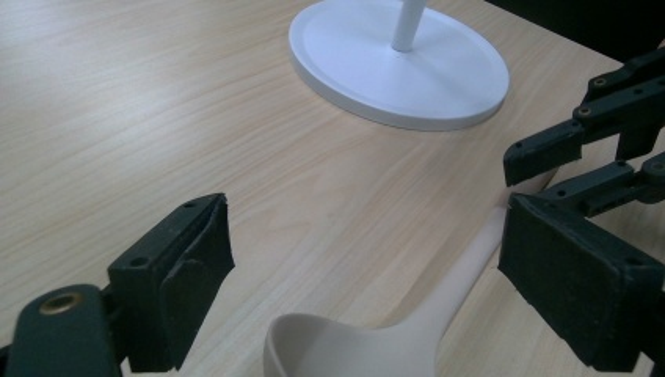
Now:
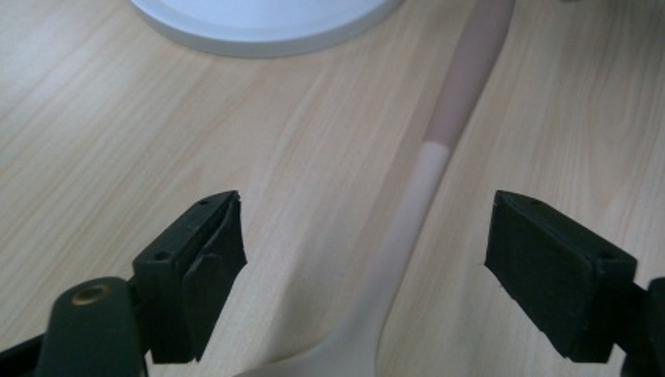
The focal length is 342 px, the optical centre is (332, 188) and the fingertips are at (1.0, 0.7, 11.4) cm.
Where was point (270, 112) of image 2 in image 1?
[377, 157]
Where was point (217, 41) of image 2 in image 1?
[351, 100]
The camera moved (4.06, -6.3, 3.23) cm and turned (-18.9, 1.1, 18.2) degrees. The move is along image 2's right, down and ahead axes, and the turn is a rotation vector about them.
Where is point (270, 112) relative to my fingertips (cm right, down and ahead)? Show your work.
Match in image 1: (377, 157)
Lens distortion: small
With the camera's turn undone = (377, 157) rotated by (18.9, -1.1, -18.2) degrees = (342, 24)
Shift in y = 24 - 112 = -88 px
Pixels from centre = 24 - 188 = -164 px
Depth = (focal length × move down - pixels from centre × move ahead) / shift = (342 × (-6.3) - (-164) × 3.23) / (-88) = (-2154.6 - (-529.72)) / (-88) = -1624.88 / (-88) = 18.5 cm
Right of the camera = (x - centre x) × depth / focal length = (270 - 332) × 18.5 / 342 = -3.4 cm
Down from the camera = (y - centre y) × depth / focal length = (112 - 188) × 18.5 / 342 = -4.1 cm
Offset = (right, down, depth) - fingertips = (-3.4, -4.1, 18.5) - (1.0, 0.7, 11.4) = (-4.4, -4.8, 7.1) cm
Is that point where the fingertips would close? no
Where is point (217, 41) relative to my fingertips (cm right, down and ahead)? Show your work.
Match in image 1: (351, 100)
Lens distortion: small
With the camera's turn undone = (351, 100) rotated by (18.9, -1.1, -18.2) degrees = (294, -36)
Shift in x = 294 - 217 = 77 px
Pixels from centre = 294 - 332 = -38 px
Depth = (focal length × move right - pixels from centre × move ahead) / shift = (342 × 4.06 - (-38) × 3.23) / 77 = (1388.52 - (-122.74)) / 77 = 1511.26 / 77 = 19.6 cm
Right of the camera = (x - centre x) × depth / focal length = (217 - 332) × 19.6 / 342 = -6.6 cm
Down from the camera = (y - centre y) × depth / focal length = (41 - 188) × 19.6 / 342 = -8.4 cm
Offset = (right, down, depth) - fingertips = (-6.6, -8.4, 19.6) - (1.0, 0.7, 11.4) = (-7.6, -9.1, 8.2) cm
Is that point where the fingertips would close? no
